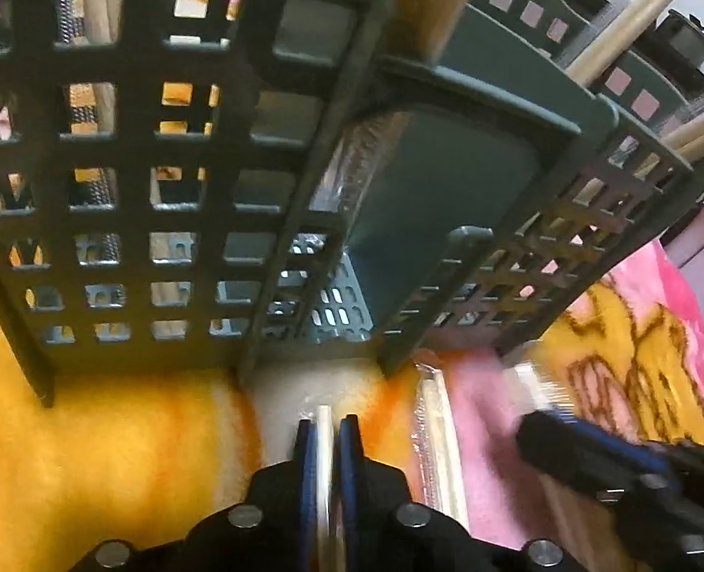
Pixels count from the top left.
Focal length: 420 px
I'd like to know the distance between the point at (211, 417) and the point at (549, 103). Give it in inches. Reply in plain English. Going straight from the point at (211, 417) to the point at (549, 103) covers 4.5 inches.
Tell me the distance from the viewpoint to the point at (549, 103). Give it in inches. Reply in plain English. Relative to the camera, the point at (549, 103) sits at a depth of 3.0 inches.
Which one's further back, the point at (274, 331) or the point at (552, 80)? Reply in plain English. Between the point at (552, 80) and the point at (274, 331), the one that lies farther from the camera is the point at (274, 331).
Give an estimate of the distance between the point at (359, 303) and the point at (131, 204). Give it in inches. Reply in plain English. The point at (131, 204) lies at a distance from the point at (359, 303) of about 3.9 inches.
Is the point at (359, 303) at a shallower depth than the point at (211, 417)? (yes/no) No
